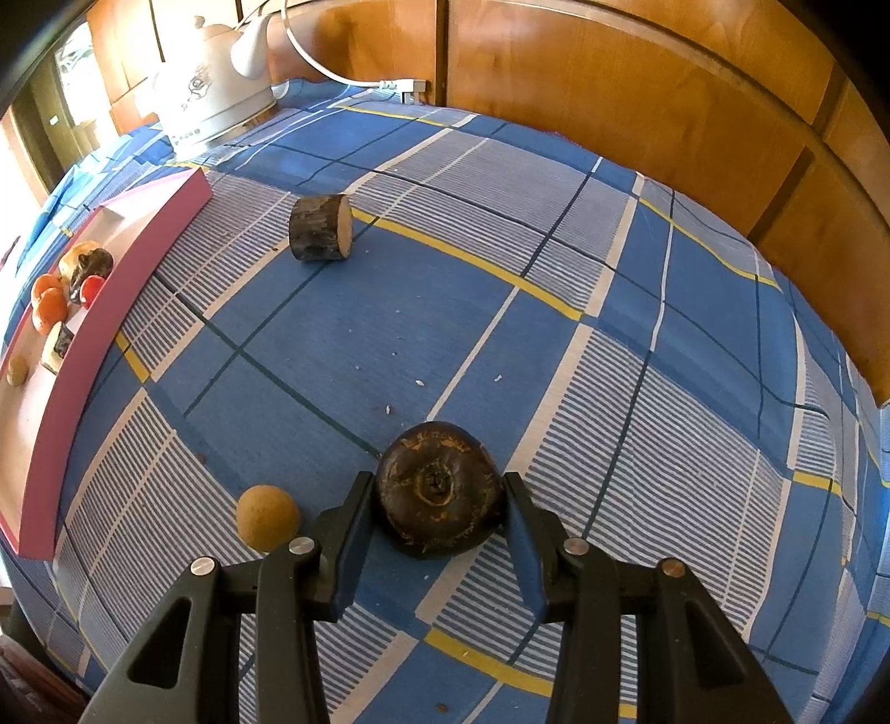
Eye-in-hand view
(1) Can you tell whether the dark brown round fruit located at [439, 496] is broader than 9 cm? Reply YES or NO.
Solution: NO.
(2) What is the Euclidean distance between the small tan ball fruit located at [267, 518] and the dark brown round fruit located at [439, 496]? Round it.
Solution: About 6 cm.
